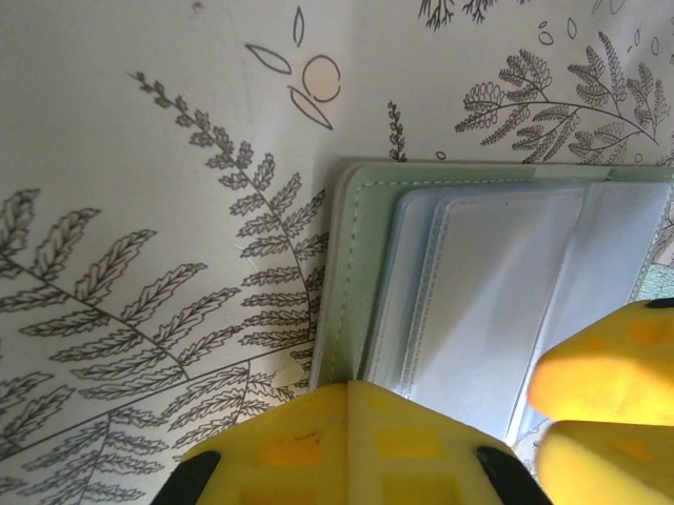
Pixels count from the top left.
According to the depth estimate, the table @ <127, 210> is 58 mm from the camera.
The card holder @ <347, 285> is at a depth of 83 mm.
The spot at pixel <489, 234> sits 104 mm from the camera.
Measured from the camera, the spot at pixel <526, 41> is 92 mm away.
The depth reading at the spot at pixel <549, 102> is 104 mm.
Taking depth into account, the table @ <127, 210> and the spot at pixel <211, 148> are 15 mm apart.
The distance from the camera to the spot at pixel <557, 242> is 128 mm.
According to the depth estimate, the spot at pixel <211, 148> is 62 mm from the camera.
